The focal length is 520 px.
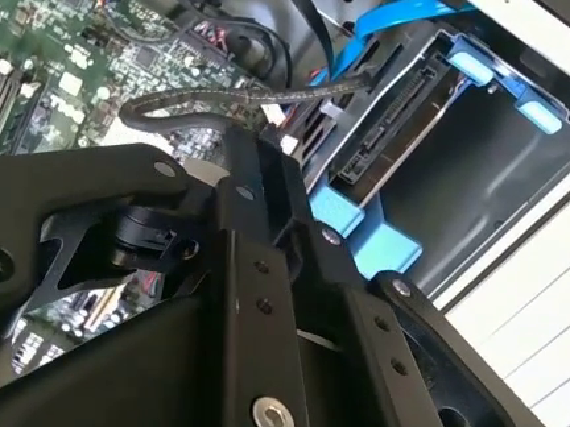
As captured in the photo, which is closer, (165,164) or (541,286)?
(165,164)

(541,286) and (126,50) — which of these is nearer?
(126,50)

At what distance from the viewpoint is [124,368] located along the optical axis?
0.231 feet

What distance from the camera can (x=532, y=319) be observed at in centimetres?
42.6

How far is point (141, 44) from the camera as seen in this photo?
0.32 m

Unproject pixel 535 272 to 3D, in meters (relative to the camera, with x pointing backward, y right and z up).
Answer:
(-0.408, 0.186, -0.043)

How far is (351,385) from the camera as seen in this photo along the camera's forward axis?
86 mm

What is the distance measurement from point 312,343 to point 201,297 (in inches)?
0.83

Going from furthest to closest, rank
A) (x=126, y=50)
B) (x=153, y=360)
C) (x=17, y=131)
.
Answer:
(x=17, y=131), (x=126, y=50), (x=153, y=360)

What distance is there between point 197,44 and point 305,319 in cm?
25.2

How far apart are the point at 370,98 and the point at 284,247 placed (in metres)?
0.11

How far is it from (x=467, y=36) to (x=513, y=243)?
80mm

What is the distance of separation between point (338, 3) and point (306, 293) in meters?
0.16

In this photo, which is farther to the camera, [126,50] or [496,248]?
[126,50]

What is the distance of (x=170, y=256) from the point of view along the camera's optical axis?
115mm

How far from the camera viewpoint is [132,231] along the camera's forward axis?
0.11 metres

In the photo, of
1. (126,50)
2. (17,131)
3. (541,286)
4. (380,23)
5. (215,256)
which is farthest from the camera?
(541,286)

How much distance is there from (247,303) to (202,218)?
3.7 centimetres

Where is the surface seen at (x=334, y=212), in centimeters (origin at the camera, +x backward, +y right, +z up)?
(-21.8, 2.0, 0.0)

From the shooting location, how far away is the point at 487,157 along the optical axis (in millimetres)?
257

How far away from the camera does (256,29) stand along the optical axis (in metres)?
0.32

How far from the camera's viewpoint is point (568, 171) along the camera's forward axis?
195 millimetres

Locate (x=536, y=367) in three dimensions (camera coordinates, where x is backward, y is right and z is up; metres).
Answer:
(-0.448, 0.204, -0.125)
